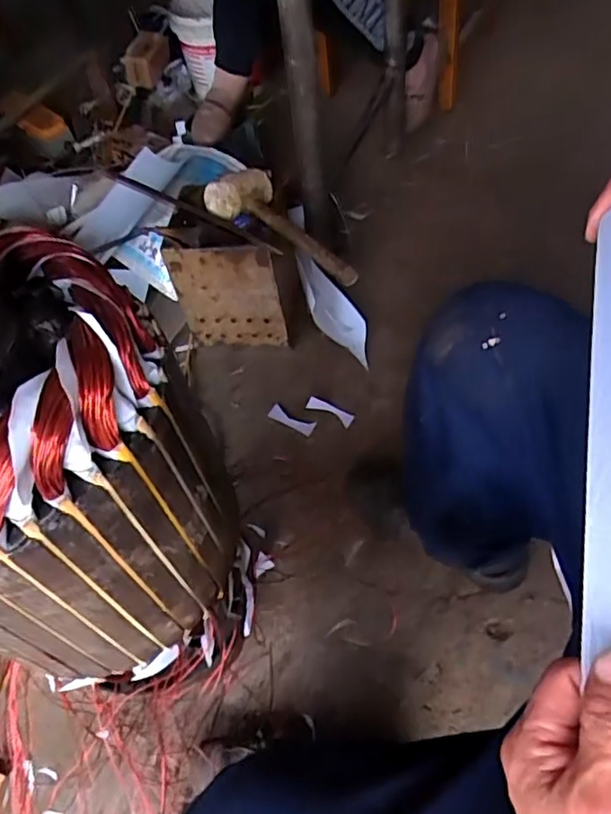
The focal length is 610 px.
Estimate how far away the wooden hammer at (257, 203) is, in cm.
102.1
